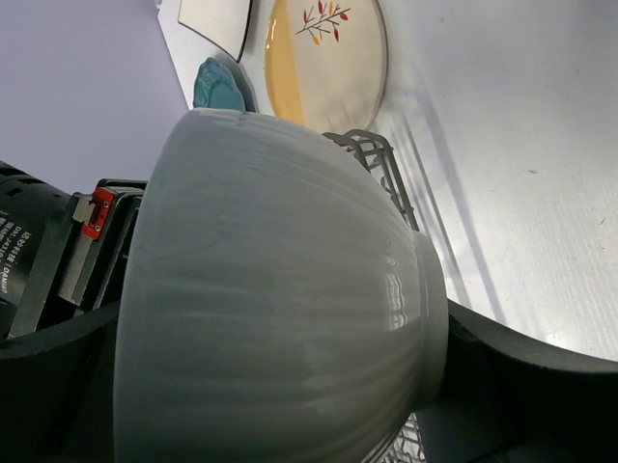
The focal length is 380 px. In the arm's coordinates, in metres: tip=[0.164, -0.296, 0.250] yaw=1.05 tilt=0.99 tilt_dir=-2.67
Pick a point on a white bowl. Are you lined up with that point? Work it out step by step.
White bowl: at (284, 322)
Spot straight below the gripper: (550, 181)
Offset right in the picture ≈ 0.061 m (measured parallel to the ground, though from here the point appears left of the landing spot)
Offset up in the picture ≈ 0.035 m (measured parallel to the ground, though from here the point appears below the landing spot)
Picture right, in the arm's axes = (cos(yaw), sin(yaw)) = (cos(1.05), sin(1.05)) = (0.498, 0.867)
Picture up, in the arm's axes = (-sin(yaw), cos(yaw)) = (-0.867, 0.498)
Move = offset right × picture right + offset up × picture up = 0.061 × (0.498, 0.867) + 0.035 × (-0.867, 0.498) = (0.000, 0.070) m
Target = tip + move = (0.164, -0.296) + (0.000, 0.070) = (0.164, -0.226) m
Length of the move = √(0.000² + 0.070²) = 0.070 m
Lined up (within 0.02 m)? 0.070 ≥ 0.02, so no
